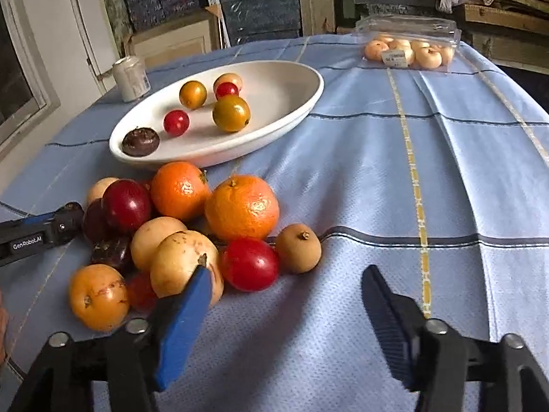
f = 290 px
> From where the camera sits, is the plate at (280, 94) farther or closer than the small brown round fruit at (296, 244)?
farther
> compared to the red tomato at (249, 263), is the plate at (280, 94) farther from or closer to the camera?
farther
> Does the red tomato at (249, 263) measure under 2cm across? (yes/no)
no
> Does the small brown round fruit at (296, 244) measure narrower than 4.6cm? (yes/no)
yes
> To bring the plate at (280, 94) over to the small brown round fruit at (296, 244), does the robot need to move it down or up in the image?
down
